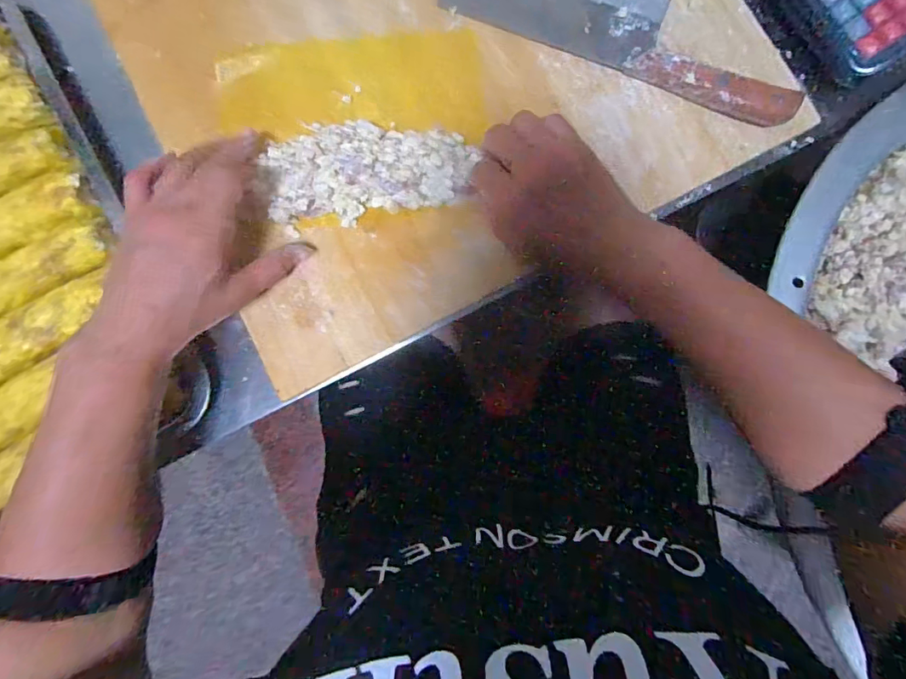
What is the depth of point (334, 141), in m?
0.354
